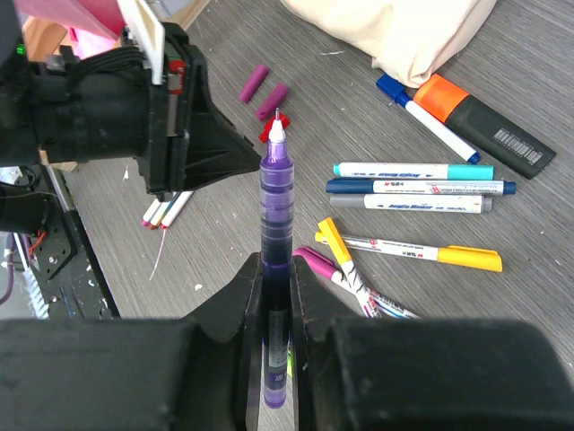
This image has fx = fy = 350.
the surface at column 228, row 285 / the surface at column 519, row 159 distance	23.4 cm
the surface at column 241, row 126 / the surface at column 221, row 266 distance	14.9 cm
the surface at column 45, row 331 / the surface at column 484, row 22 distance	34.8 cm
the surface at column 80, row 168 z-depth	50.2 cm
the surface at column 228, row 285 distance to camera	10.5 cm
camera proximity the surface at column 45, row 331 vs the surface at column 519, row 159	the surface at column 45, row 331
